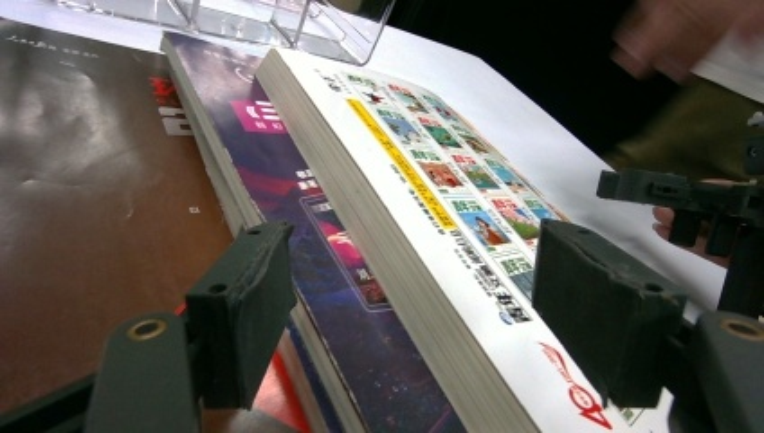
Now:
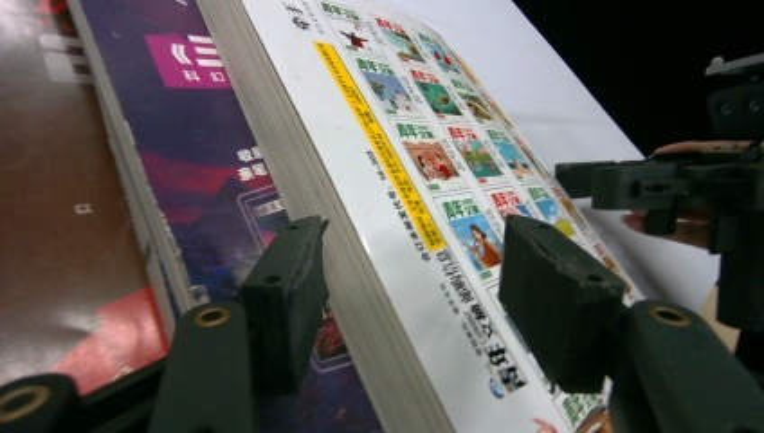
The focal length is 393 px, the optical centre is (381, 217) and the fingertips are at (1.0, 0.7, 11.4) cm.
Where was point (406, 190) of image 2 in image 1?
[422, 190]
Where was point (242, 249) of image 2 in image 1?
[306, 230]
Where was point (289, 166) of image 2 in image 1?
[334, 177]
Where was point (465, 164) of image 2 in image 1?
[468, 179]
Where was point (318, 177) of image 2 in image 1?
[357, 180]
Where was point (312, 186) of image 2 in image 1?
[353, 187]
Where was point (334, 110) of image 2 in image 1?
[364, 139]
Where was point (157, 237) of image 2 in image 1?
[249, 220]
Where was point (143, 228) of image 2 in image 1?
[236, 218]
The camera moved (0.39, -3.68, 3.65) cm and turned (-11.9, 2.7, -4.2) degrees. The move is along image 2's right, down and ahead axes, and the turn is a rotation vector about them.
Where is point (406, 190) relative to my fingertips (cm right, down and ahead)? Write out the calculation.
Match in image 1: (422, 190)
Lens distortion: small
Without the rotation = (422, 190) rotated by (11.9, -2.7, 4.2) degrees = (409, 108)
Disparity in y = 108 − 190 = -82 px
Pixels from centre = 108 − 217 = -109 px
Depth = (focal length × move down − pixels from centre × move ahead) ÷ disparity = (393 × (-3.68) − (-109) × 3.65) ÷ (-82) = (-1446.24 − (-397.85)) ÷ (-82) = -1048.39 ÷ (-82) = 12.8 cm
Right of the camera = (x − centre x) × depth ÷ focal length = (406 − 381) × 12.8 ÷ 393 = 0.8 cm
Down from the camera = (y − centre y) × depth ÷ focal length = (190 − 217) × 12.8 ÷ 393 = -0.9 cm
From the fingertips = (right, down, depth) − fingertips = (0.8, -0.9, 12.8) − (1.0, 0.7, 11.4) = (-0.2, -1.6, 1.4) cm
Would the fingertips close on that exact spot? no
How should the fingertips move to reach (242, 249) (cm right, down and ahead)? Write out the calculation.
Match in image 1: (306, 230)
Lens distortion: small
Without the rotation = (306, 230) rotated by (11.9, -2.7, 4.2) degrees = (287, 141)
Disparity in y = 141 − 249 = -108 px
Pixels from centre = 141 − 217 = -76 px
Depth = (focal length × move down − pixels from centre × move ahead) ÷ disparity = (393 × (-3.68) − (-76) × 3.65) ÷ (-108) = (-1446.24 − (-277.4)) ÷ (-108) = -1168.84 ÷ (-108) = 10.8 cm
Right of the camera = (x − centre x) × depth ÷ focal length = (242 − 381) × 10.8 ÷ 393 = -3.8 cm
Down from the camera = (y − centre y) × depth ÷ focal length = (249 − 217) × 10.8 ÷ 393 = 0.9 cm
From the fingertips = (right, down, depth) − fingertips = (-3.8, 0.9, 10.8) − (1.0, 0.7, 11.4) = (-4.8, 0.2, -0.6) cm
Would the fingertips close on that exact spot? maybe
